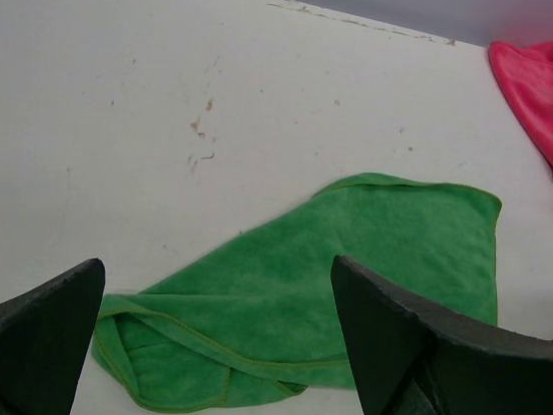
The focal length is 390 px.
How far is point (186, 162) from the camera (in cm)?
41.7
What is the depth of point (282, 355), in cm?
34.2
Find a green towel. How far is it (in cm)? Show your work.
Pixel: (237, 330)
Opposite edges: (272, 222), (344, 386)
Span in the image = sqrt((344 - 272)^2 + (386 - 222)^2) = 179 px
Physical span ≈ 16.6 cm
Depth = focal length * physical span / span in the image = 390 * 16.6 / 179 = 36.2 cm
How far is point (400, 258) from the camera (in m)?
0.425
